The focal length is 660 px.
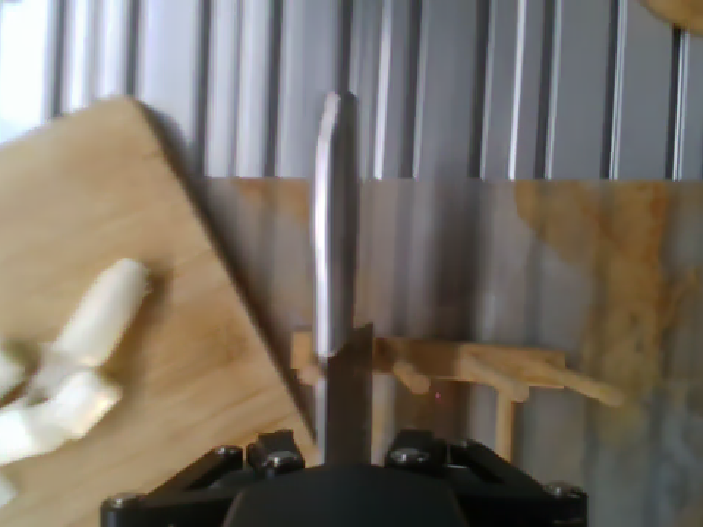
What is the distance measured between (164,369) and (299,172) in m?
0.133

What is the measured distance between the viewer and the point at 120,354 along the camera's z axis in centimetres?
35.7

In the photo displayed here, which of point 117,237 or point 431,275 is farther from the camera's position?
point 431,275

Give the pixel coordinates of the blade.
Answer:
[336,220]

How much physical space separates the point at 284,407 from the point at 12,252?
16.6cm

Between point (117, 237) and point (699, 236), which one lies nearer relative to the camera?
point (117, 237)

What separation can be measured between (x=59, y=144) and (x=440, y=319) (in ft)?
0.756

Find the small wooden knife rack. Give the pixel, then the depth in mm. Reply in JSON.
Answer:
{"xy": [470, 365], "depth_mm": 366}

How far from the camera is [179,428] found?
0.361m

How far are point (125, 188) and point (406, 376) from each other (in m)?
0.185

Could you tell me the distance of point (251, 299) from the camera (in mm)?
379

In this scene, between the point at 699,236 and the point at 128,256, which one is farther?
the point at 699,236

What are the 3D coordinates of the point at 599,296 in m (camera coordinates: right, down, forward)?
(0.147, 0.019, 0.391)

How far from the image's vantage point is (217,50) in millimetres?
379

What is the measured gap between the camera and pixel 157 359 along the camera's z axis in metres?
0.359

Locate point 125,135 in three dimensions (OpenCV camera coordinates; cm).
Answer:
(-12.1, -6.9, 35.5)

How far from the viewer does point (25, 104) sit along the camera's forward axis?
0.372 m

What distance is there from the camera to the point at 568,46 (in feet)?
1.284

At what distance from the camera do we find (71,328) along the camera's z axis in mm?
342
